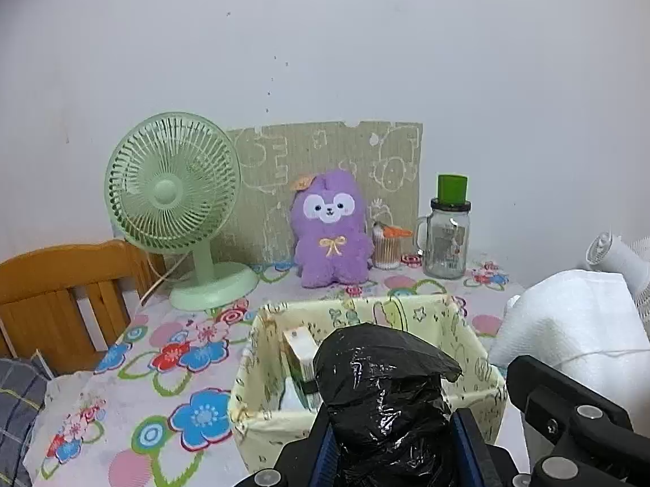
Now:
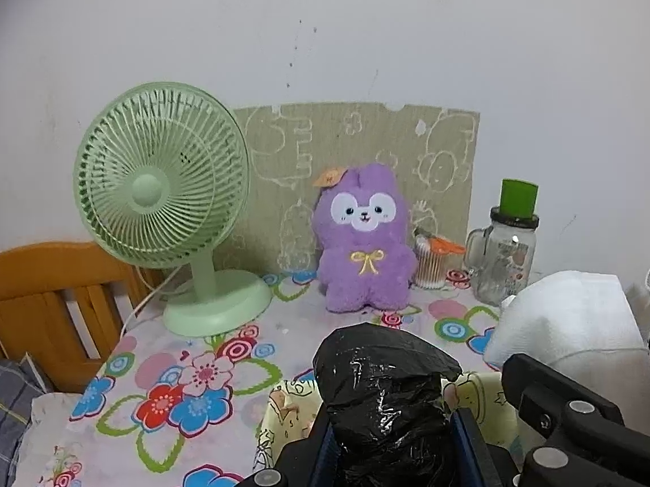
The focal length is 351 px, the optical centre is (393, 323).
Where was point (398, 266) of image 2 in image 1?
[357, 249]
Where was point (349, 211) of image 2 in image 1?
[317, 208]
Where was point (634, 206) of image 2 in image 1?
[572, 192]
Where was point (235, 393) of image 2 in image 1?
[231, 342]
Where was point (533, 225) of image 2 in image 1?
[466, 209]
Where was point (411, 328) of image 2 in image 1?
[368, 295]
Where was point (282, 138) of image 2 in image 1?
[264, 153]
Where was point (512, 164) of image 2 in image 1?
[453, 163]
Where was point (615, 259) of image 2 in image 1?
[558, 240]
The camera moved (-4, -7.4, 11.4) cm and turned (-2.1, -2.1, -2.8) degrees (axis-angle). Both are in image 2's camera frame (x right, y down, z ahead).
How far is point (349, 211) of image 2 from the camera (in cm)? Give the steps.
In image 1: (317, 208)
Lens distortion: too large to triangulate
Estimated depth ≈ 46.1 cm
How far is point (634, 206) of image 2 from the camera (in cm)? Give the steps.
In image 1: (572, 192)
Lens distortion: too large to triangulate
Estimated depth ≈ 59.8 cm
